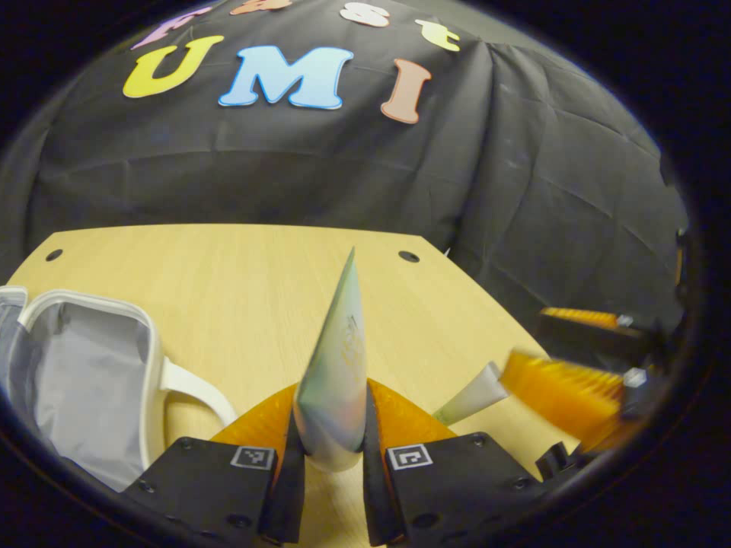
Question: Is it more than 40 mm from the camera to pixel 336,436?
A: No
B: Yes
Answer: B

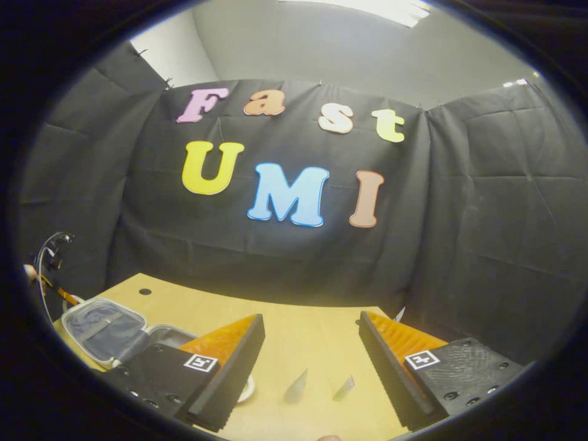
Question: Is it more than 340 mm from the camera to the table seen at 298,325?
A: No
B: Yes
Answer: B

